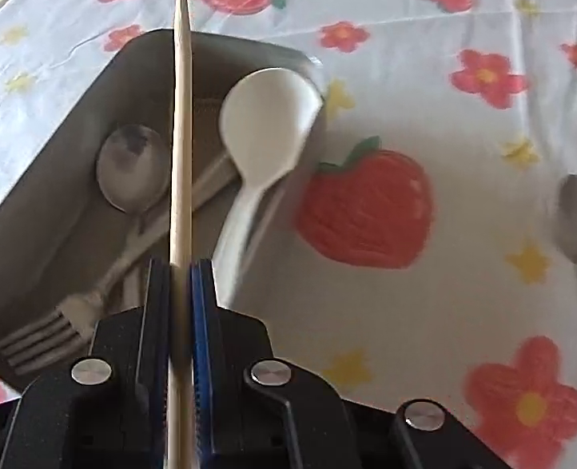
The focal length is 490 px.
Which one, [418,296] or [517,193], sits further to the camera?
[517,193]

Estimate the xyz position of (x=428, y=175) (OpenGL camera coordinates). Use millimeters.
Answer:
(80, 31, -272)

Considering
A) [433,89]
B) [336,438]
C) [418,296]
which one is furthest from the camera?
[433,89]

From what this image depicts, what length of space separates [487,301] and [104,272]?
196 millimetres

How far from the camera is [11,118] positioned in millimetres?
305

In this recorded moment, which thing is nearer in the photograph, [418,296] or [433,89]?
[418,296]

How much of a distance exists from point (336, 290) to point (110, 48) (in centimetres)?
25.0

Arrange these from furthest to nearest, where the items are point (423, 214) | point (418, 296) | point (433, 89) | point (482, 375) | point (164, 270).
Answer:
point (433, 89) → point (423, 214) → point (418, 296) → point (482, 375) → point (164, 270)

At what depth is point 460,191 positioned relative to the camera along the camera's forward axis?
0.266 meters

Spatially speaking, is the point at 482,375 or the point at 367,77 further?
the point at 367,77

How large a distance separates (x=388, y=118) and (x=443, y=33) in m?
0.102

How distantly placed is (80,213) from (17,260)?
2.00 inches

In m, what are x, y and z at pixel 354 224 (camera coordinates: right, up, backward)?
(0.035, 0.004, -0.257)

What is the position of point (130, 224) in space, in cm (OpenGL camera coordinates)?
(-8.5, 0.5, -25.8)

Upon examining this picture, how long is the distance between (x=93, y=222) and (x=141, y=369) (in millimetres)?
196

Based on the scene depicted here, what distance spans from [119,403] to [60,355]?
16.8cm

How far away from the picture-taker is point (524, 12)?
34.7 centimetres

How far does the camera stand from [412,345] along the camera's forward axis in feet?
0.738

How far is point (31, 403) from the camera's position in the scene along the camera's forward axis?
6.9cm

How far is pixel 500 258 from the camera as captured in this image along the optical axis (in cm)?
24.4

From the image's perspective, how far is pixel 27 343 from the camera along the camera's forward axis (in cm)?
22.2

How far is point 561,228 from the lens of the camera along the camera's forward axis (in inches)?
9.86

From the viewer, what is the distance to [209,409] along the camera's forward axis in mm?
80
